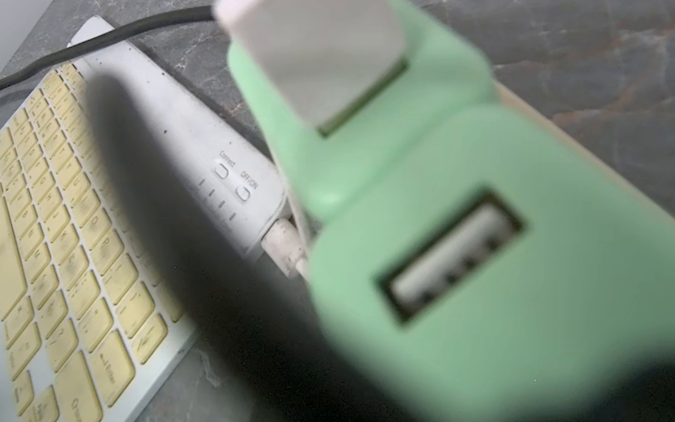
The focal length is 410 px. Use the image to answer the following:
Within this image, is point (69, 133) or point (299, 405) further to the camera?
point (69, 133)

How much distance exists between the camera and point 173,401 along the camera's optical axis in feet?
0.446

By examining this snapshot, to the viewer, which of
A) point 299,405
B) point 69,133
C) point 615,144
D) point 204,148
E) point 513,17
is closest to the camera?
point 299,405

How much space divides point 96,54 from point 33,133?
6.2cm

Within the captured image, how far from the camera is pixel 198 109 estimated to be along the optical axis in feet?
0.582

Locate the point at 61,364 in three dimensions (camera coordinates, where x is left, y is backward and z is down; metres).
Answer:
(0.110, -0.157, 0.056)

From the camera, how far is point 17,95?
288 millimetres

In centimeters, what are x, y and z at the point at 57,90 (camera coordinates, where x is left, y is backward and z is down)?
(18.9, -24.8, -7.5)

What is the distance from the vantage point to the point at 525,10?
0.438 feet

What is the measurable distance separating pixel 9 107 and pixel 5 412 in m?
0.231

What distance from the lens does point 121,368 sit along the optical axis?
14.4 centimetres

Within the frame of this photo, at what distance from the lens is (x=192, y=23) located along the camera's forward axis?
0.709 feet

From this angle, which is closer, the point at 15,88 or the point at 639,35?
the point at 639,35

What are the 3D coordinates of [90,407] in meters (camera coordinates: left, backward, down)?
(0.088, -0.144, 0.064)

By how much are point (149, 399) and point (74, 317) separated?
54mm

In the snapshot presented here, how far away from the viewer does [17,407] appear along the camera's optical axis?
15.8cm

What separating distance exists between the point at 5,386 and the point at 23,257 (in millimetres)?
57

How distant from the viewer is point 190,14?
22.1cm

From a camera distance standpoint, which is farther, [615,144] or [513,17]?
[513,17]

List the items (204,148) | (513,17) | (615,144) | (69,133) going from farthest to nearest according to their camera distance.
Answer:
1. (69,133)
2. (204,148)
3. (513,17)
4. (615,144)

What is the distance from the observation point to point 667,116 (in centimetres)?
10.8

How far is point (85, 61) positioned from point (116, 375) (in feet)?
0.662

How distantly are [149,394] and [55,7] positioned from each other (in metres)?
0.350
